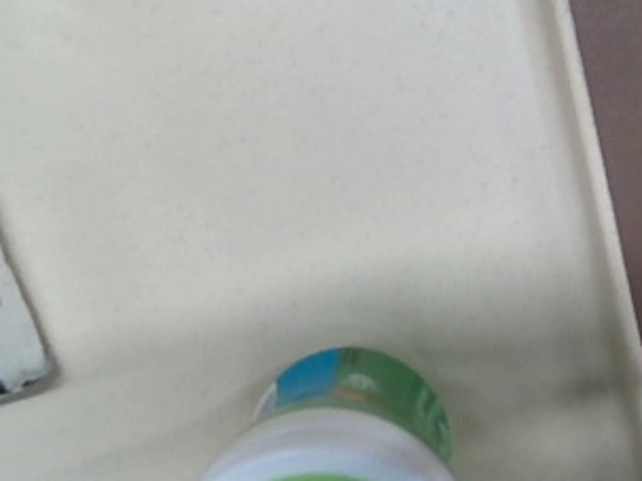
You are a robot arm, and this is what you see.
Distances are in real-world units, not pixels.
the spot at pixel column 530, row 263 distance from the spot at pixel column 132, row 337: 0.105 m.
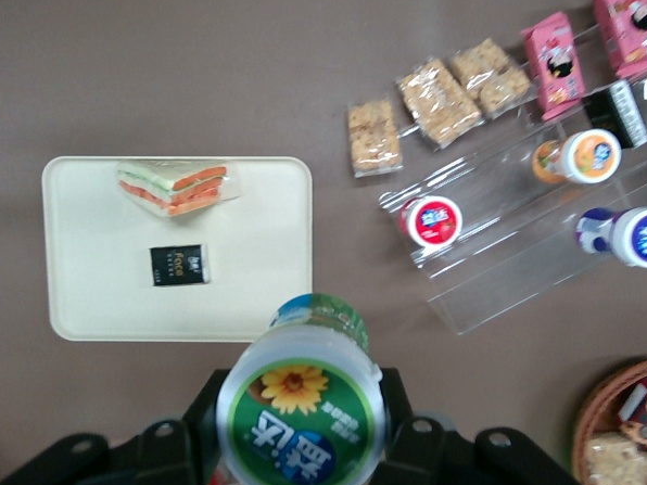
the spot at pixel column 467, row 411 distance from the spot at pixel column 462, row 439: 0.586 m.
